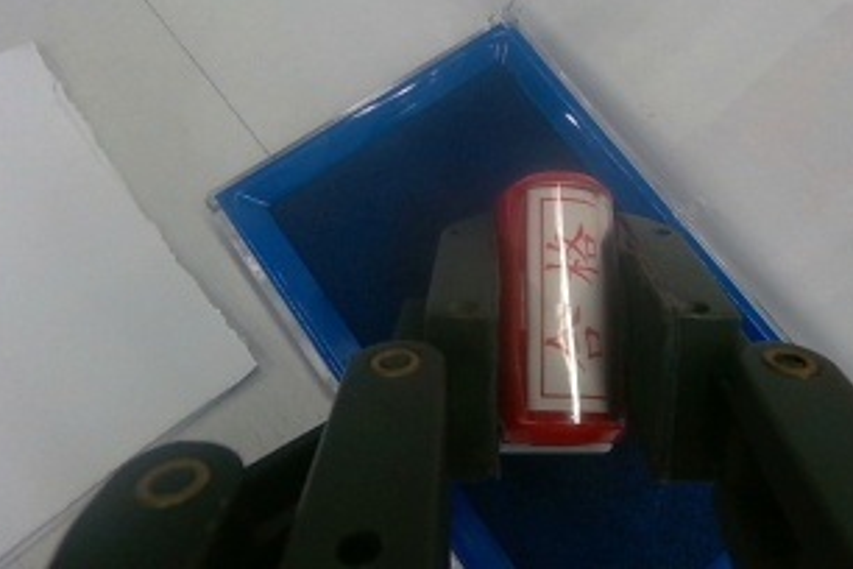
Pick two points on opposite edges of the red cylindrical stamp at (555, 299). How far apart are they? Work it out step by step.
Real size ≈ 4.1 cm
Opposite edges: (551, 173), (561, 444)
Size in pixels = √((561 - 551)² + (444 - 173)²) = 271 px
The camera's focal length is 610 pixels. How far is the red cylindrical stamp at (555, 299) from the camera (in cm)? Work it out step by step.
Depth = focal length × real size / size in pixels = 610 × 4.1 / 271 = 9.2 cm
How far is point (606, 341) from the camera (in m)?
0.091
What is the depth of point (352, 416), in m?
0.063
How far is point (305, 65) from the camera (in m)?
0.162
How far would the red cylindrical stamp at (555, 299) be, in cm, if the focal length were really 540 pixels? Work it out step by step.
Depth = focal length × real size / size in pixels = 540 × 4.1 / 271 = 8.2 cm
